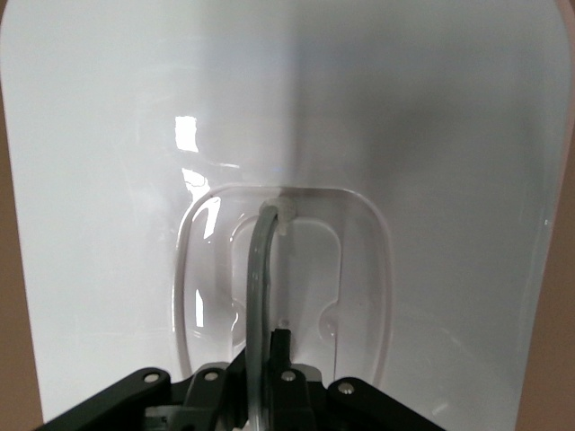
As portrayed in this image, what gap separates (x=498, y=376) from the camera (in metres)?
0.193

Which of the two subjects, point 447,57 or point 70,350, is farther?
point 70,350

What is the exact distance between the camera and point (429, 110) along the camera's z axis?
0.168m

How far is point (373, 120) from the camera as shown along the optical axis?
0.559 feet

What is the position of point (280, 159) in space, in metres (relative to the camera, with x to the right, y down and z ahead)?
(-0.005, -0.030, 0.173)

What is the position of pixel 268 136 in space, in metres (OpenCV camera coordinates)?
(-0.011, -0.042, 0.177)

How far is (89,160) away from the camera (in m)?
0.183

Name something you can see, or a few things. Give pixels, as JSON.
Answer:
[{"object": "clear handle", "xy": [260, 260]}]

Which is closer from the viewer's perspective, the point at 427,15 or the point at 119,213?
the point at 427,15

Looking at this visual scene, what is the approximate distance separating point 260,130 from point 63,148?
0.341 ft

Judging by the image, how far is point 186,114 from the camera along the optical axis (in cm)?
17.6

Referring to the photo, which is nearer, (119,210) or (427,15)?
(427,15)

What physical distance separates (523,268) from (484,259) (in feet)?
0.073

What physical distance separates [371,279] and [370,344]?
0.035m

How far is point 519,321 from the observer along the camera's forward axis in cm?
18.8

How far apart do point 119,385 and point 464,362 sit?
0.170 meters

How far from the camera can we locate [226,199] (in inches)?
6.96

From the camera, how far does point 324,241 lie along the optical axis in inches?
6.80
